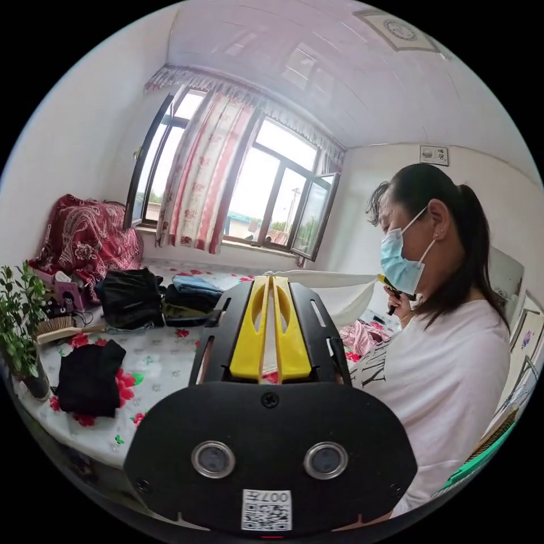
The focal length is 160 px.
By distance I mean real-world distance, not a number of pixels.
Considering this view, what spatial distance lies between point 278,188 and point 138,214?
6.333 ft

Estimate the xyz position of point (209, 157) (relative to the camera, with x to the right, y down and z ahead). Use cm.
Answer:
(-70.9, -131.6, 137.4)

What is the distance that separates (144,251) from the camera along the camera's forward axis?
1459mm

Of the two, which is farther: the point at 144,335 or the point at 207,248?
the point at 207,248

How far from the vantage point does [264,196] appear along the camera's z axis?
2.125 metres

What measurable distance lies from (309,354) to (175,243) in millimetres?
1912

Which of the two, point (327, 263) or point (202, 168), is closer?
point (202, 168)

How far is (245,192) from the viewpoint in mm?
1959

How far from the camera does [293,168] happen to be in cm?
209.0

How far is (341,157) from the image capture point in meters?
2.042

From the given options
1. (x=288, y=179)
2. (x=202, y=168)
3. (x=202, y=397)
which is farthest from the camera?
(x=288, y=179)

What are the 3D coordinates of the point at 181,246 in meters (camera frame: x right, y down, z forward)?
(-1.069, -0.361, 1.648)

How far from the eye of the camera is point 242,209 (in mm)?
2052

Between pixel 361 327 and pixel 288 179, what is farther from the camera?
pixel 288 179

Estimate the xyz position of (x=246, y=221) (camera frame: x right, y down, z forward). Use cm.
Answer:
(-39.5, -80.4, 216.4)

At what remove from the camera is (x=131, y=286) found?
23.78 inches

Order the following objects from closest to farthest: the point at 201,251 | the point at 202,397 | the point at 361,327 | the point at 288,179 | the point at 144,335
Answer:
the point at 202,397 < the point at 144,335 < the point at 361,327 < the point at 201,251 < the point at 288,179

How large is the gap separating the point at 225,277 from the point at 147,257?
3.241 feet

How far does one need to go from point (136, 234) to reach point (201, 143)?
3.973 ft

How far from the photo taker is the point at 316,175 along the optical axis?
2.199 meters

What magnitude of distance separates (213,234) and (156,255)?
0.735 m

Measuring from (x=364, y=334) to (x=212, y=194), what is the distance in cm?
201.1

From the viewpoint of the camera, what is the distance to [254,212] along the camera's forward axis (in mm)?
2164
